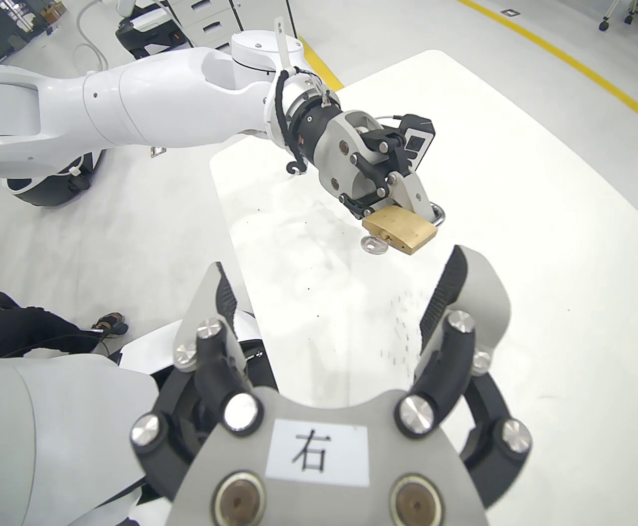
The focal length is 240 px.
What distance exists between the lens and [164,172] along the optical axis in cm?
166.2

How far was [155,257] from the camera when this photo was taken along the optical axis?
1.363 metres

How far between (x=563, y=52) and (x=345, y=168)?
2335 mm

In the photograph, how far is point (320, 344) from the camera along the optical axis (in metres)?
0.338

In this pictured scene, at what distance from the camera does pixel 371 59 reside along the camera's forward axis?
1.743 metres

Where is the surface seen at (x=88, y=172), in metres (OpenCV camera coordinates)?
(-1.915, -0.599, 1.709)

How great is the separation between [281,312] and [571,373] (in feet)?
1.250

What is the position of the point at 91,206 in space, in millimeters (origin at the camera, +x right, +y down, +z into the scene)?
(-1837, -318, 1680)

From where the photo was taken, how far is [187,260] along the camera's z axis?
131.7cm

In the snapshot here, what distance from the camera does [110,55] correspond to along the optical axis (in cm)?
242.5

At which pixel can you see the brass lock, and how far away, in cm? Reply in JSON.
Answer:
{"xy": [402, 230], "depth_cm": 16.9}

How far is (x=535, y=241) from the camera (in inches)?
13.10

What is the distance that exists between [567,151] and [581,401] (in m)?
0.379

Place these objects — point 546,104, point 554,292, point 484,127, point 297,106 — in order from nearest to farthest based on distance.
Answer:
1. point 297,106
2. point 554,292
3. point 484,127
4. point 546,104

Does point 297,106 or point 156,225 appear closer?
point 297,106

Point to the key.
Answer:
(374,244)

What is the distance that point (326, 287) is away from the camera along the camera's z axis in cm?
36.8

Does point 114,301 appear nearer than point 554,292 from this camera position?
No

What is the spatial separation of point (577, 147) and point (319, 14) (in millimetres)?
2476
